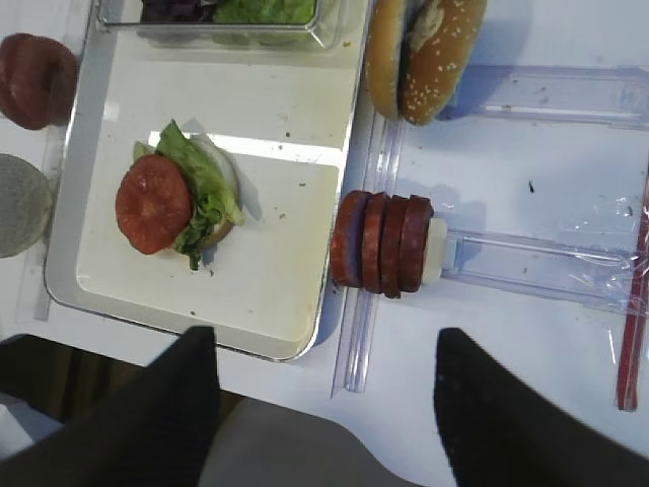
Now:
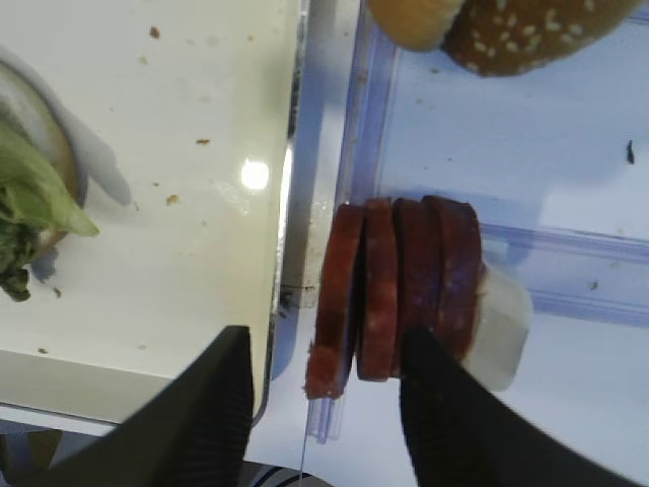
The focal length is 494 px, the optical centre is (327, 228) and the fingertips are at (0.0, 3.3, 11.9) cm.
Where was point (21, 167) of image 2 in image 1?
[216, 185]
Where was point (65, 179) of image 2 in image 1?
[233, 198]
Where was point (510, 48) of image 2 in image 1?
[418, 104]
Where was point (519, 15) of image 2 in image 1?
[418, 89]
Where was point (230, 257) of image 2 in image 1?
[308, 249]
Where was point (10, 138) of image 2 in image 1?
[214, 172]
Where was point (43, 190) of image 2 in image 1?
[223, 196]
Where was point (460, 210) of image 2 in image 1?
[421, 197]
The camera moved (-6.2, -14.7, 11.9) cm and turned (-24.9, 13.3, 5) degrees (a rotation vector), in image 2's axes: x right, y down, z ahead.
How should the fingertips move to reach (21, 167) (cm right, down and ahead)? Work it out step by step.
Same point in image 1: (216, 185)
Lens distortion: small
Without the rotation = (216, 185) rotated by (24.9, -13.3, -5) degrees = (41, -54)
Parallax in y = -54 − 167 = -221 px
Pixels from centre = -54 − 228 = -282 px
Depth = (focal length × move down − pixels from centre × move ahead) / parallax = (494 × (-14.7) − (-282) × 11.9) / (-221) = (-7261.8 − (-3355.8)) / (-221) = -3906 / (-221) = 17.7 cm
Right of the camera = (x − centre x) × depth / focal length = (21 − 327) × 17.7 / 494 = -11.0 cm
Down from the camera = (y − centre y) × depth / focal length = (167 − 228) × 17.7 / 494 = -2.2 cm
From the fingertips = (right, down, depth) − fingertips = (-11.0, -2.2, 17.7) − (0.0, 3.3, 11.9) = (-11.0, -5.5, 5.8) cm
Between the fingers? no
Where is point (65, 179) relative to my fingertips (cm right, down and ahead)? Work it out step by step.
Same point in image 1: (233, 198)
Lens distortion: small
Without the rotation = (233, 198) rotated by (24.9, -13.3, -5) degrees = (68, -36)
Parallax in y = -36 − 179 = -215 px
Pixels from centre = -36 − 228 = -264 px
Depth = (focal length × move down − pixels from centre × move ahead) / parallax = (494 × (-14.7) − (-264) × 11.9) / (-215) = (-7261.8 − (-3141.6)) / (-215) = -4120.2 / (-215) = 19.2 cm
Right of the camera = (x − centre x) × depth / focal length = (65 − 327) × 19.2 / 494 = -10.2 cm
Down from the camera = (y − centre y) × depth / focal length = (179 − 228) × 19.2 / 494 = -1.9 cm
From the fingertips = (right, down, depth) − fingertips = (-10.2, -1.9, 19.2) − (0.0, 3.3, 11.9) = (-10.2, -5.2, 7.3) cm
Between the fingers? no
